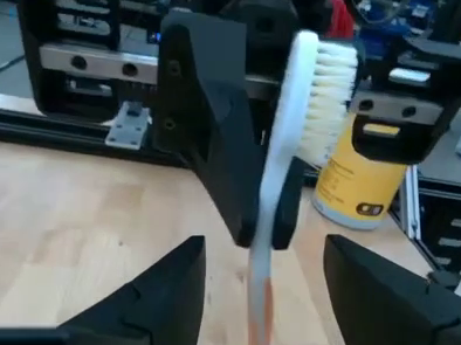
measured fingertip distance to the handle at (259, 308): 0.018 metres
